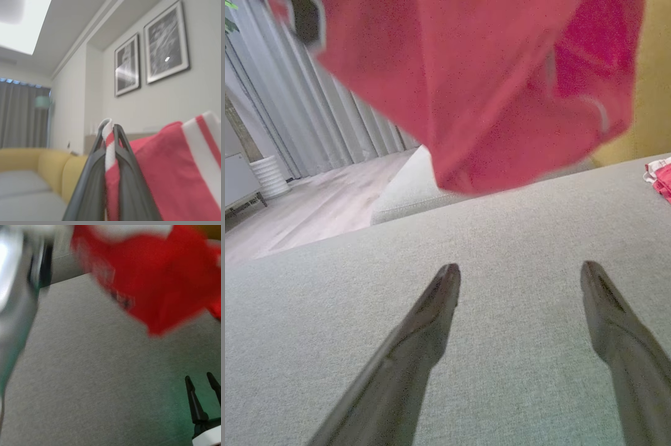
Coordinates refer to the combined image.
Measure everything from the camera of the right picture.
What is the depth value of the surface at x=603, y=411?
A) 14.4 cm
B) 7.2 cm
A) 14.4 cm
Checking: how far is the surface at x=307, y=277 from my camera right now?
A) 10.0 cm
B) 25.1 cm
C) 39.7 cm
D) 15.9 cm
C) 39.7 cm
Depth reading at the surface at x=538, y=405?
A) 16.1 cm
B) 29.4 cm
A) 16.1 cm
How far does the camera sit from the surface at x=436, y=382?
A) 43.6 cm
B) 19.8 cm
B) 19.8 cm
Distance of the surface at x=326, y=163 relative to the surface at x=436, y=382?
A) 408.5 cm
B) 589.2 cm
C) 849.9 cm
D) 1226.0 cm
A) 408.5 cm
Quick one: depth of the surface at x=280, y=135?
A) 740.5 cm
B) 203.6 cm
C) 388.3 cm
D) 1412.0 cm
C) 388.3 cm
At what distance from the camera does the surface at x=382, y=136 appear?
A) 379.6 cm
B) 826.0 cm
A) 379.6 cm
